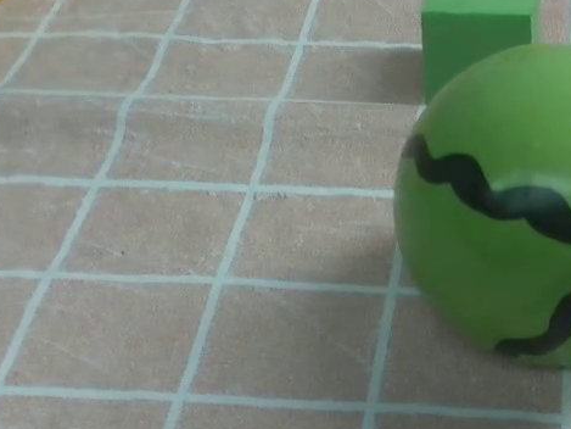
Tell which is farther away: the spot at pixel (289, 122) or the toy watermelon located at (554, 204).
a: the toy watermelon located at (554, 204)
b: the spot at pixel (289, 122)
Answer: b
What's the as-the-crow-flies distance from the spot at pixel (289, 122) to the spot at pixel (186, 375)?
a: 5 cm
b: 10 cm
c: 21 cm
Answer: b
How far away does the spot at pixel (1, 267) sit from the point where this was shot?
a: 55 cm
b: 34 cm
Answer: b
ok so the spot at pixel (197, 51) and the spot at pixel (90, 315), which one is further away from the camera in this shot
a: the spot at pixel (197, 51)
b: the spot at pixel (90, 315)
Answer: a
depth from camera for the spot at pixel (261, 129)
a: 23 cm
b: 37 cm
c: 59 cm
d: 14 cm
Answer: b
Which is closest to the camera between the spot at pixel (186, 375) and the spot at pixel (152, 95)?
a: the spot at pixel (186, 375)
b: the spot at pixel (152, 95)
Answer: a
